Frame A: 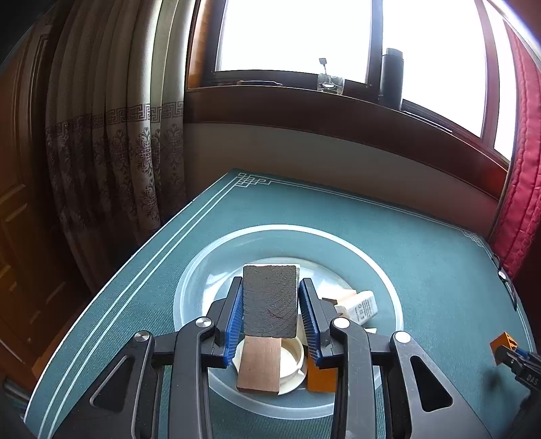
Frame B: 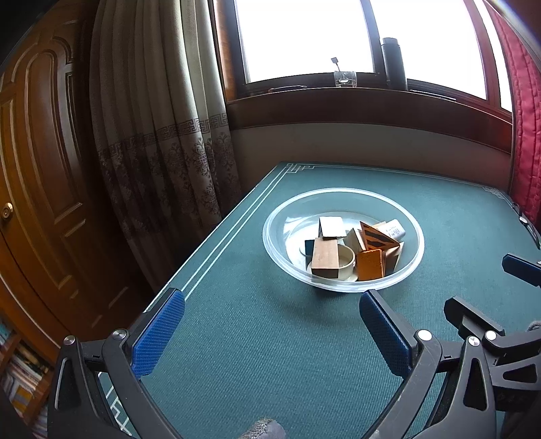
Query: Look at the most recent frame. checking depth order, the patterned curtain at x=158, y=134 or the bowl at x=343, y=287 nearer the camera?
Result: The bowl
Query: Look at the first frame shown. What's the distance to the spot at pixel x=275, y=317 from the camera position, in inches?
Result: 3.9 in
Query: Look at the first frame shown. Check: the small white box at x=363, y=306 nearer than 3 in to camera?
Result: Nope
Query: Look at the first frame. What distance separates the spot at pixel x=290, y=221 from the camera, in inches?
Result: 13.5 in
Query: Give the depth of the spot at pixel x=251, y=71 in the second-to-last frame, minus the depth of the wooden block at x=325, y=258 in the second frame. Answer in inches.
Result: 11.4 in
